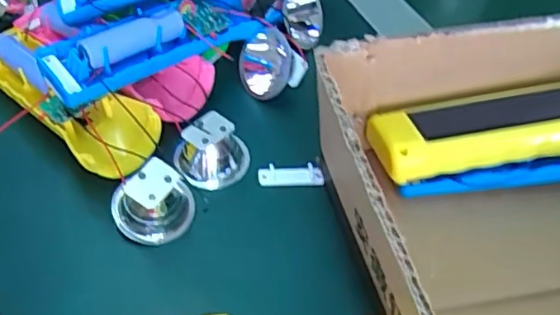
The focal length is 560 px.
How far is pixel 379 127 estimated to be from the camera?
296 mm

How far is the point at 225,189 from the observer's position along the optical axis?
324 mm

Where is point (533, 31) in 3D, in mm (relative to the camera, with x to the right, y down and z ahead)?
(124, -63, 298)

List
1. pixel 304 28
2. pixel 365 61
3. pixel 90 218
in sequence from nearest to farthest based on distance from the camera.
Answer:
pixel 365 61 < pixel 90 218 < pixel 304 28

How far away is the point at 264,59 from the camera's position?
36.6cm

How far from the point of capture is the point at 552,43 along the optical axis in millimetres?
306

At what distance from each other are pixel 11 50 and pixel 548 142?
1.044 feet

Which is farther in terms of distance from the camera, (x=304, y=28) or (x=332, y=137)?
(x=304, y=28)

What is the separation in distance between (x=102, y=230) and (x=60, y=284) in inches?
1.49

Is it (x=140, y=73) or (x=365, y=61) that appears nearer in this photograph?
(x=365, y=61)

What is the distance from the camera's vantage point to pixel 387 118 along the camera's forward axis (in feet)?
0.981

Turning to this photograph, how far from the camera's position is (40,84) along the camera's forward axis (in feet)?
1.094

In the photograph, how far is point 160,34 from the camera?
32.9 cm

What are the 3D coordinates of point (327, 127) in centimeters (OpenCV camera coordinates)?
(2.3, -1.5, 29.4)

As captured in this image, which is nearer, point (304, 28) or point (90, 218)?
point (90, 218)

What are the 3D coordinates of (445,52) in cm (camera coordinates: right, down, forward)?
(8.2, -5.3, 29.5)

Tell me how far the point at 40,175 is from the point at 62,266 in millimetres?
59

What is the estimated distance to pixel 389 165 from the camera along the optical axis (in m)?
0.284

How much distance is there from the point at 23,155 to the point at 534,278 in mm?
289

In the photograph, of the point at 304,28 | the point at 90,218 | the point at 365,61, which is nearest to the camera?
the point at 365,61

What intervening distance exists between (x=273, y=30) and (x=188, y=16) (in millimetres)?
54

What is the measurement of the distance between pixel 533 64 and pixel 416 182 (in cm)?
9.1

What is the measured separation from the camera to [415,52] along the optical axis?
11.43 inches
